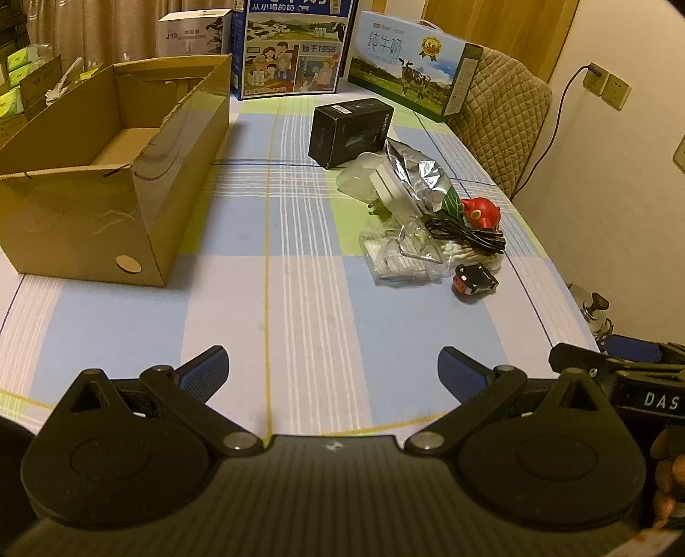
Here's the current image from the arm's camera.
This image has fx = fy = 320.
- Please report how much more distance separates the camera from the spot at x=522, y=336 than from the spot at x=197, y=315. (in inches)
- Depth difference is 1.5 in.
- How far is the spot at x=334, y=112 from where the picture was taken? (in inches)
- Close to 15.2 in.
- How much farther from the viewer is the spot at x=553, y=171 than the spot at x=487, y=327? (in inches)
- The spot at x=553, y=171 is farther by 20.9 in.
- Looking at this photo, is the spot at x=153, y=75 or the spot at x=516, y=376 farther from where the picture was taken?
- Probably the spot at x=153, y=75.
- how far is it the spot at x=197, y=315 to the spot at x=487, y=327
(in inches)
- Approximately 10.9 in.
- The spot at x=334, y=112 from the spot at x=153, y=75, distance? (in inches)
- I get 12.0 in.
